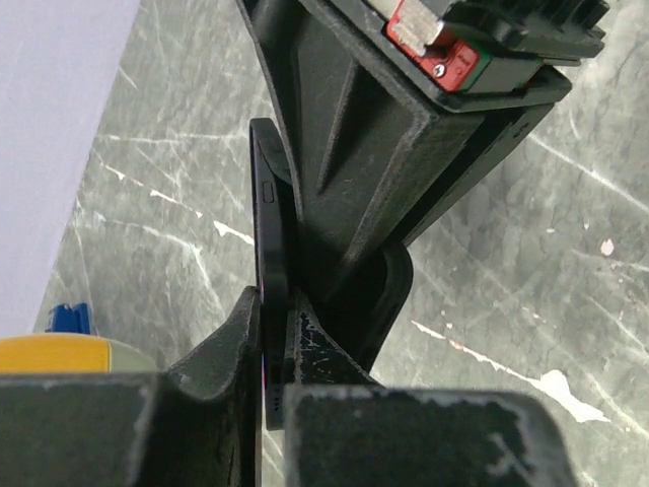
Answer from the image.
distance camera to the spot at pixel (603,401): 23.3 cm.
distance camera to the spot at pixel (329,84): 11.6 cm.
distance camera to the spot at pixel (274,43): 12.0 cm.
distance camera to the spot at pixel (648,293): 23.0 cm.
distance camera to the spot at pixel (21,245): 54.0 cm.
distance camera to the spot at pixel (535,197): 26.4 cm.
